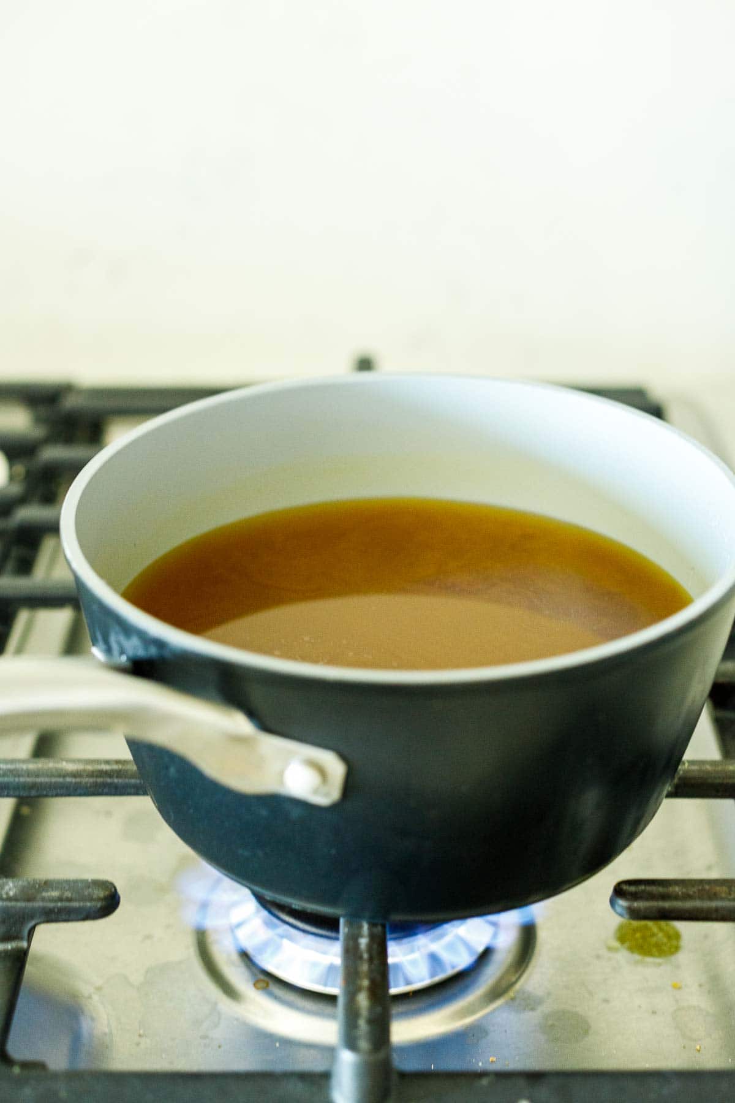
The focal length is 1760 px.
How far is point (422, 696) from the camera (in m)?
0.37
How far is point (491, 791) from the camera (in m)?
0.39
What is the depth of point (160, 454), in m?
0.49
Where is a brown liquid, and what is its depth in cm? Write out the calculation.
Position in the image: (407, 587)
Endpoints: (133, 583), (689, 595)
Span in pixels = √((689 − 133)² + (595 − 583)²) = 556 px
Real span ≈ 16.0 cm
Distance from the camera = focal length × real span ÷ span in pixels = 1760 × 16.0 ÷ 556 = 50.6 cm
